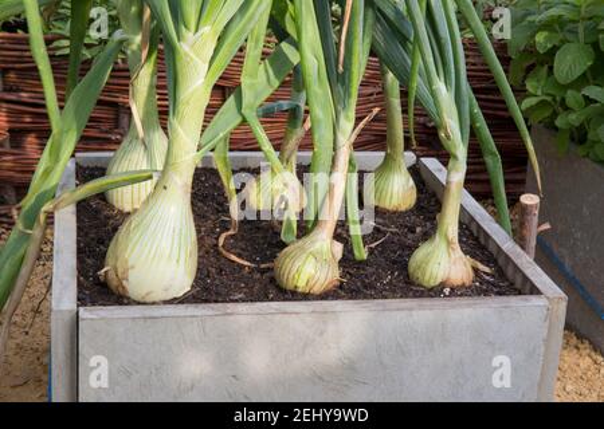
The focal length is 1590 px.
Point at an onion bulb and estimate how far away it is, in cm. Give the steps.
Position in the image: (310, 264)
Opposite edges: (277, 280), (341, 248)
Size in pixels = sqrt((341 - 277)^2 + (280 - 248)^2) = 72 px
Real size: about 11.9 cm
Distance = focal length * real size / size in pixels = 1590 * 11.9 / 72 = 262.8 cm
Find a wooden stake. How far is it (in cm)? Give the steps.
Position in the image: (529, 223)
Opposite edges: (530, 193), (530, 258)
Size in pixels = 258 - 193 = 65 px
Real size: about 11.3 cm
Distance = focal length * real size / size in pixels = 1590 * 11.3 / 65 = 276.4 cm
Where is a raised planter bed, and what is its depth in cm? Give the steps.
Position in the image: (313, 334)
Opposite edges: (55, 338), (559, 334)
Size in pixels = sqrt((559 - 55)^2 + (338 - 334)^2) = 504 px
Real size: about 79.1 cm
Distance = focal length * real size / size in pixels = 1590 * 79.1 / 504 = 249.5 cm
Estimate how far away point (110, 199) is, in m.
2.977
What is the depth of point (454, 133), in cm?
264.8
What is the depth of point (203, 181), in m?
3.163
